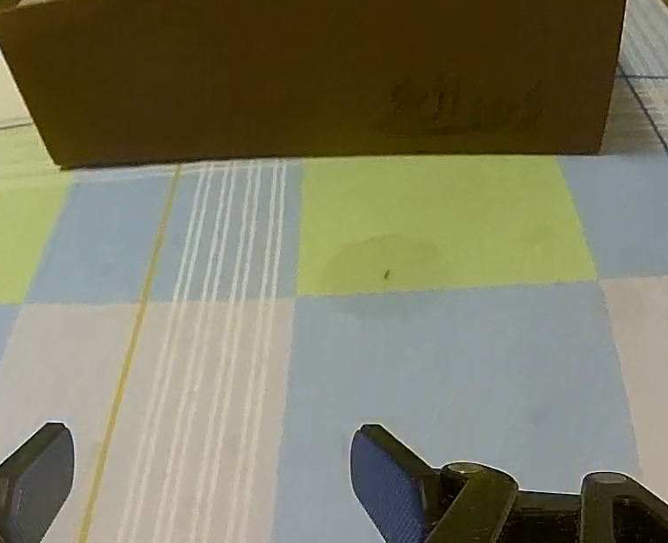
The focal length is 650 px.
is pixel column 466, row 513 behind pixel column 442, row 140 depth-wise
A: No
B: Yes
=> A
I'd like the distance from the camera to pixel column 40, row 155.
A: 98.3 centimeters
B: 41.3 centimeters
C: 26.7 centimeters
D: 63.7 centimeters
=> B
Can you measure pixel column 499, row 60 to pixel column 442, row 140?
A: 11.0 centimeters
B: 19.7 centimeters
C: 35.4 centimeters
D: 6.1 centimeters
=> D
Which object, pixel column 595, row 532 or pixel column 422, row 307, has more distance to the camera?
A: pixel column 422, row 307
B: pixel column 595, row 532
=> A
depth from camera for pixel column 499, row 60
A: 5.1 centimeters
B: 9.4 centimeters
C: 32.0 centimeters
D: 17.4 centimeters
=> C
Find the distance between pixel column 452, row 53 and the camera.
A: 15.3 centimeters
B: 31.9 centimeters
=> B
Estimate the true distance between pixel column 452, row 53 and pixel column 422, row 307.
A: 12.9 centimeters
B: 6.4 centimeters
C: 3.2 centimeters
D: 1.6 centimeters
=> A
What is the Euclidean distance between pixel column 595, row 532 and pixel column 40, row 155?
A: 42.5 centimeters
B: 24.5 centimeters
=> A
